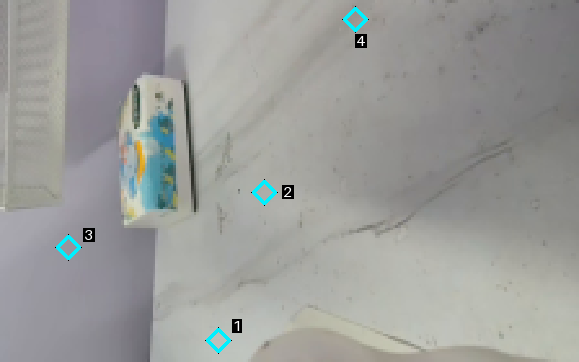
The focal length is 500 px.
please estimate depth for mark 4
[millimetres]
334
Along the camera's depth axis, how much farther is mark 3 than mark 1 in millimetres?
126
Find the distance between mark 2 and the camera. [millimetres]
418
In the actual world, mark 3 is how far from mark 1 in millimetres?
256
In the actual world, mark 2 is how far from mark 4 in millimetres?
148
